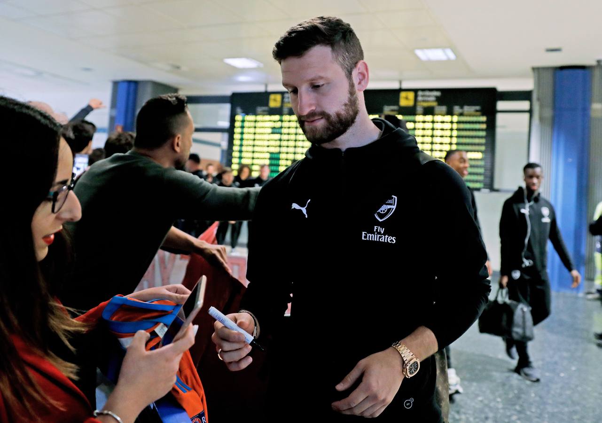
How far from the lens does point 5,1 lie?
21.2 ft

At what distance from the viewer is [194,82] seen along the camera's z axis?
35.7ft

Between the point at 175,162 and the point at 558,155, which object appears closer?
the point at 175,162

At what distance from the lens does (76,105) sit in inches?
547

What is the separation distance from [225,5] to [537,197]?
4.01 metres

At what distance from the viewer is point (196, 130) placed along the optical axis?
11188mm

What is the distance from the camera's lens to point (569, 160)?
25.3 ft

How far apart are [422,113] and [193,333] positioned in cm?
779

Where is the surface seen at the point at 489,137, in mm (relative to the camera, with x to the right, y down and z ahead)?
(2910, -1140, 7734)

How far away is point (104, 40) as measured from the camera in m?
7.93

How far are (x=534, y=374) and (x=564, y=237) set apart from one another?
4549 millimetres

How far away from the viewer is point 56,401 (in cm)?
85

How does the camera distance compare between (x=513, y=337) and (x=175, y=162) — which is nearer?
(x=175, y=162)

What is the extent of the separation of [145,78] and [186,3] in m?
5.51

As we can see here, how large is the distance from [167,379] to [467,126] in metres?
7.71

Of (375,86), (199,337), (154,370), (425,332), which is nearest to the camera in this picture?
(154,370)

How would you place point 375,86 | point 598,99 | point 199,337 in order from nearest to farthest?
point 199,337, point 598,99, point 375,86

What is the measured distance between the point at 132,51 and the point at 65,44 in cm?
110

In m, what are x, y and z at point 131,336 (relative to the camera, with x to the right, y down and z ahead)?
(-0.36, 0.26, 1.06)

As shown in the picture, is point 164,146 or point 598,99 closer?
point 164,146

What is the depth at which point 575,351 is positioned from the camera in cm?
458

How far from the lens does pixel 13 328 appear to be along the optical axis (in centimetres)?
88

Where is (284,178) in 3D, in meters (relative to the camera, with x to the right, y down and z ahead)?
(-0.05, -0.10, 1.48)
